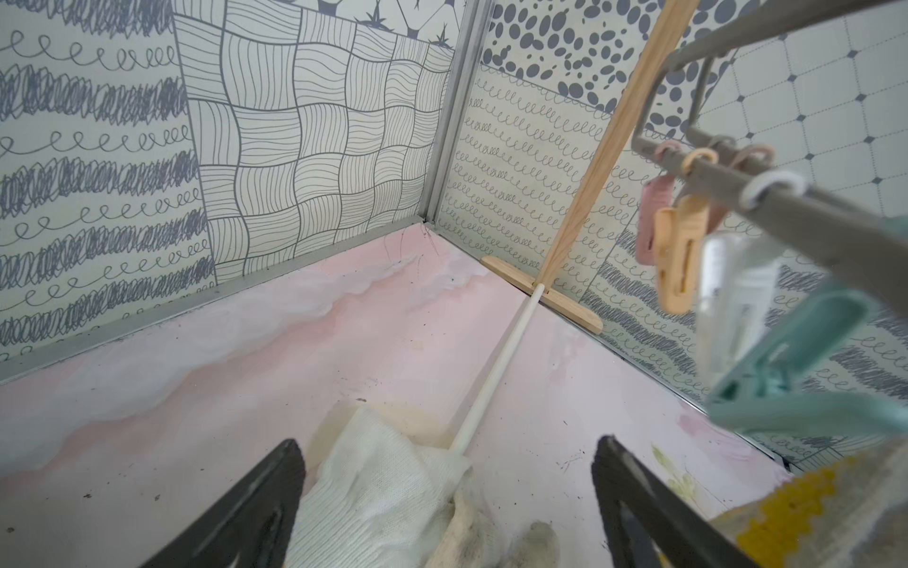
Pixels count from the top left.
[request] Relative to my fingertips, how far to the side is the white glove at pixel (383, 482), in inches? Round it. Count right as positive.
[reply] -2
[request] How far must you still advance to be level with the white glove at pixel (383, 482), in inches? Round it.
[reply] 3
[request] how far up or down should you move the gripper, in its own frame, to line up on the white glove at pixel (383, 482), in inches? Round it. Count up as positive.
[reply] -5
